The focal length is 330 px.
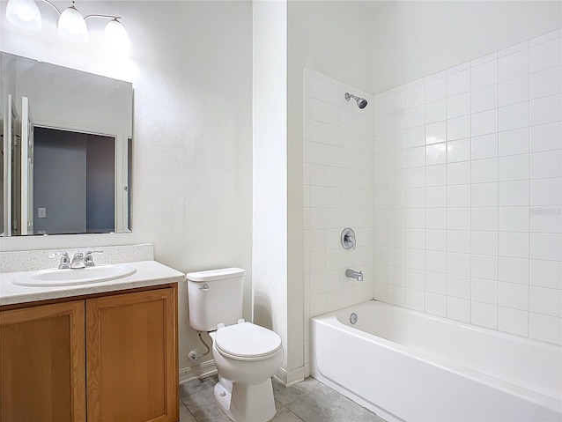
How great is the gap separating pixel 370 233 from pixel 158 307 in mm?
1756

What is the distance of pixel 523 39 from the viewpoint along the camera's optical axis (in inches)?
74.1

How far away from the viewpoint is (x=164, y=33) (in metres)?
2.07

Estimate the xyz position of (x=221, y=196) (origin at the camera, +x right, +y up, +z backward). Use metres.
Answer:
(-0.42, 0.10, -2.32)

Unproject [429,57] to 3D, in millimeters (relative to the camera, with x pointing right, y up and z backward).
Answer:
(1062, 1097, -2334)

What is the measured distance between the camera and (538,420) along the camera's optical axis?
49.6 inches

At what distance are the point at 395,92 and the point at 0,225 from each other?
104 inches

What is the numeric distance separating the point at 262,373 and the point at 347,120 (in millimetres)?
1836

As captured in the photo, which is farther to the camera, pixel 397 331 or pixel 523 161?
pixel 397 331

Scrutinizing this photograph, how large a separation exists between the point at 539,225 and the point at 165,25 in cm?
253

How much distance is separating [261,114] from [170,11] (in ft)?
2.80

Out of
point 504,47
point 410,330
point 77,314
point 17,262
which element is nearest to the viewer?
point 77,314

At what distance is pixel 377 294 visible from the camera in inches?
105

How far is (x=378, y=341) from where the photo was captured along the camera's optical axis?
1.82 m

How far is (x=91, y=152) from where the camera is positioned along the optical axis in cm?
184

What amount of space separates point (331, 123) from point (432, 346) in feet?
5.57

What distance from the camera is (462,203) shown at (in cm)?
213

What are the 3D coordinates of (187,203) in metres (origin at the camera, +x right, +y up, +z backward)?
(-0.62, 0.05, -2.16)

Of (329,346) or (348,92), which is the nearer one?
(329,346)

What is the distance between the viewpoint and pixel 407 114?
246cm

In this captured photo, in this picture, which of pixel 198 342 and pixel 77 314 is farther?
pixel 198 342

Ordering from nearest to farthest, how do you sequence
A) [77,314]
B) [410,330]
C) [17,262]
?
1. [77,314]
2. [17,262]
3. [410,330]

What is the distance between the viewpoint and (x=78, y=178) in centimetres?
179
